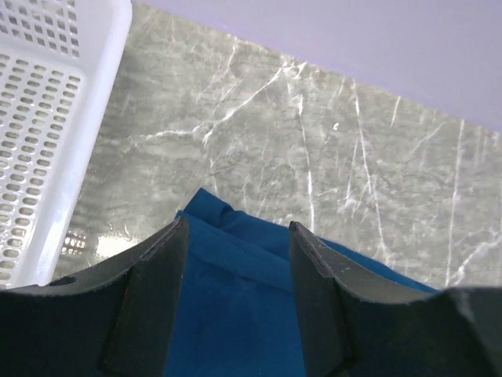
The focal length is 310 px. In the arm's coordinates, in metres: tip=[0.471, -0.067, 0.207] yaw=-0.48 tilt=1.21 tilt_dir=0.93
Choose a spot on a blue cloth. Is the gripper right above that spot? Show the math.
Blue cloth: at (236, 330)
Where the gripper would land: (177, 256)
Error right in the picture ≈ 0.066 m
Error up in the picture ≈ -0.072 m
Picture right, in the arm's axes = (cos(yaw), sin(yaw)) = (cos(-0.48), sin(-0.48)) = (0.887, -0.462)
Picture up, in the arm's axes = (-sin(yaw), cos(yaw)) = (0.462, 0.887)
Move = error right · picture right + error up · picture up = 0.066 · (0.887, -0.462) + (-0.072) · (0.462, 0.887) = (0.025, -0.094) m
Goal = tip + move = (0.471, -0.067) + (0.025, -0.094) = (0.496, -0.161) m
Length of the move = √(0.025² + (-0.094)²) = 0.097 m
Lined up (within 0.02 m)? 0.097 ≥ 0.02, so no
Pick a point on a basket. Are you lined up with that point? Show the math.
Basket: at (61, 46)
Where the gripper would land: (177, 256)
Error right in the picture ≈ -0.133 m
Error up in the picture ≈ 0.196 m
Picture right, in the arm's axes = (cos(yaw), sin(yaw)) = (cos(-0.48), sin(-0.48)) = (0.887, -0.462)
Picture up, in the arm's axes = (-sin(yaw), cos(yaw)) = (0.462, 0.887)
Move = error right · picture right + error up · picture up = -0.133 · (0.887, -0.462) + 0.196 · (0.462, 0.887) = (-0.027, 0.235) m
Goal = tip + move = (0.471, -0.067) + (-0.027, 0.235) = (0.444, 0.168) m
Length of the move = √((-0.027)² + 0.235²) = 0.237 m
Lined up (within 0.02 m)? 0.237 ≥ 0.02, so no
